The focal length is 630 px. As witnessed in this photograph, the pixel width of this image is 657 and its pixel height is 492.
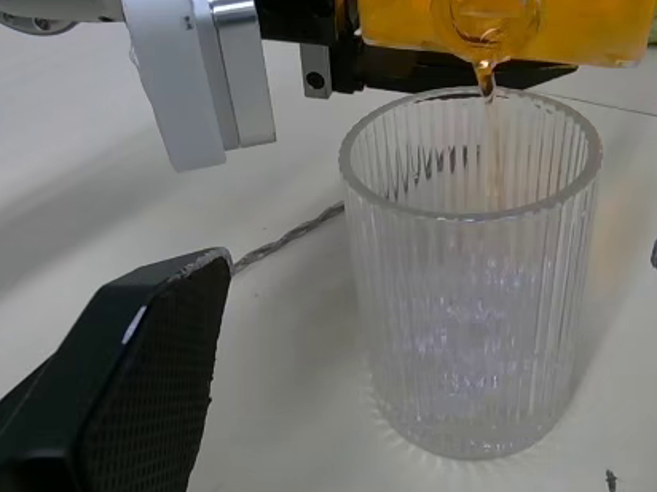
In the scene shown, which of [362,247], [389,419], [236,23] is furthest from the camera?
[389,419]

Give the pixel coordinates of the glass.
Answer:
(471, 288)

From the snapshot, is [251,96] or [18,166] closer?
[251,96]

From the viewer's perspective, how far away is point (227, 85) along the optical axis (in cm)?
13.7

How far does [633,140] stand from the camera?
31.6 cm

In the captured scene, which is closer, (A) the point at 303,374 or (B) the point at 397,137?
(B) the point at 397,137

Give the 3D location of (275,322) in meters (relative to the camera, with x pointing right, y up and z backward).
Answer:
(-0.020, -0.030, -0.250)

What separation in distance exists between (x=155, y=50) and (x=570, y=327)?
13.2cm

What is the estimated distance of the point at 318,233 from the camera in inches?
11.44

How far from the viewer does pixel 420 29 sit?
173mm

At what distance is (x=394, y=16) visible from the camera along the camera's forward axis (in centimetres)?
17.4

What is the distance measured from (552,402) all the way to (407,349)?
0.182ft

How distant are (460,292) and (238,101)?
0.224 feet

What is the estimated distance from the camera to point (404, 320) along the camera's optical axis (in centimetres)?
16.5

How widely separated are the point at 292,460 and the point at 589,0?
16.4 cm

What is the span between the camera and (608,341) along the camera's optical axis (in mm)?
218

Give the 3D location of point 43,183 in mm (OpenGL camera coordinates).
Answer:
(-157, 35, -359)

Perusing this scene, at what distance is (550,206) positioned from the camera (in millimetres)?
140
